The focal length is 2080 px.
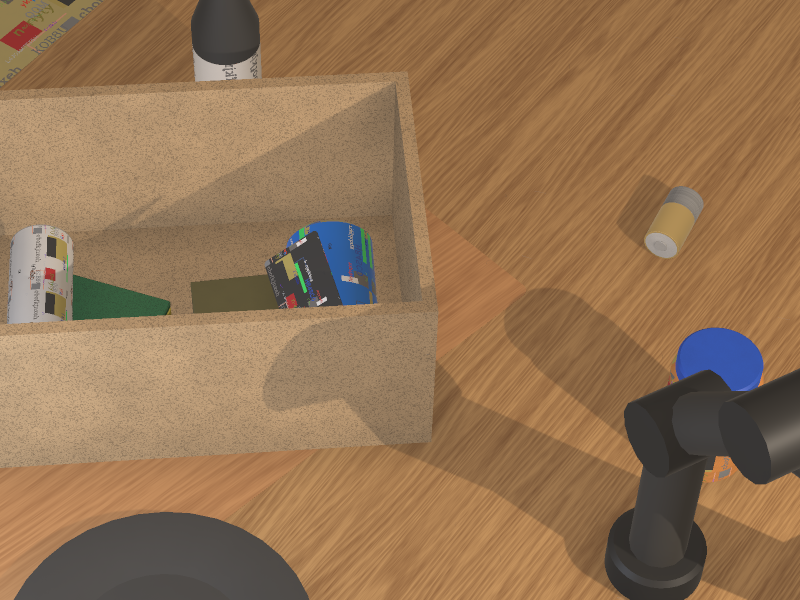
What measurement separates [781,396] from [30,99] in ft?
2.32

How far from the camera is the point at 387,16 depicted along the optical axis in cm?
203.0

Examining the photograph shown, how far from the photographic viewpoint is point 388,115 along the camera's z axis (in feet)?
5.78

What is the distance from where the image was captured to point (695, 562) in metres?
1.60

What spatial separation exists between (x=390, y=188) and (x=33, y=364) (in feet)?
1.31

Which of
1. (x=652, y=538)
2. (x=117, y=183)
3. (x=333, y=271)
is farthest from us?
(x=117, y=183)

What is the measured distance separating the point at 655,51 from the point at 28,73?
601 millimetres

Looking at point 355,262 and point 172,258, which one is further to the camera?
point 172,258

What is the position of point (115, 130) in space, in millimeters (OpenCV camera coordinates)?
(-239, -143, 1747)

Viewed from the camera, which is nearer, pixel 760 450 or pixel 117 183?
pixel 760 450

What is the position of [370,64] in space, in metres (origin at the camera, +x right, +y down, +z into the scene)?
(-0.028, -0.225, 1.987)

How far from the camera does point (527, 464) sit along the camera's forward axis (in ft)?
5.56

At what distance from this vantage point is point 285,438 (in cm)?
168.5

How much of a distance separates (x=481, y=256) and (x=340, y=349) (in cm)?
27.4

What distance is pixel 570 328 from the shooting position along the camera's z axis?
1.79 meters

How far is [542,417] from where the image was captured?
172.5 cm

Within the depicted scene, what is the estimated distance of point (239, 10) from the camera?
1.79 meters
